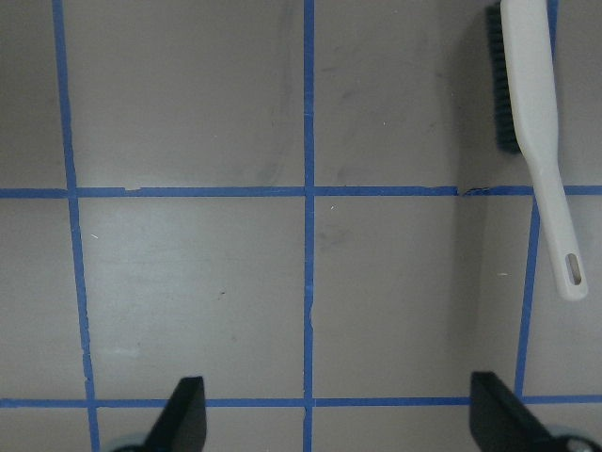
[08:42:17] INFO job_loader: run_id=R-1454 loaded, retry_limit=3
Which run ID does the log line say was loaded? R-1454
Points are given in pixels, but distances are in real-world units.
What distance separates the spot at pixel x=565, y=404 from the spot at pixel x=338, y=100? A string stretched from the spot at pixel x=565, y=404 to the spot at pixel x=338, y=100 would measure 431 mm.
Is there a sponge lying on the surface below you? No, there isn't.
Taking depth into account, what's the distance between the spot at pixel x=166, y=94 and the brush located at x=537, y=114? Going straight from the spot at pixel x=166, y=94 to the brush located at x=537, y=114 covers 351 mm.
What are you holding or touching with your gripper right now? The gripper is empty and doesn't appear to be touching anything.
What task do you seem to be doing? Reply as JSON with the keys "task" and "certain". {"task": "possibly reaching to pick up the white-handled brush", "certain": false}
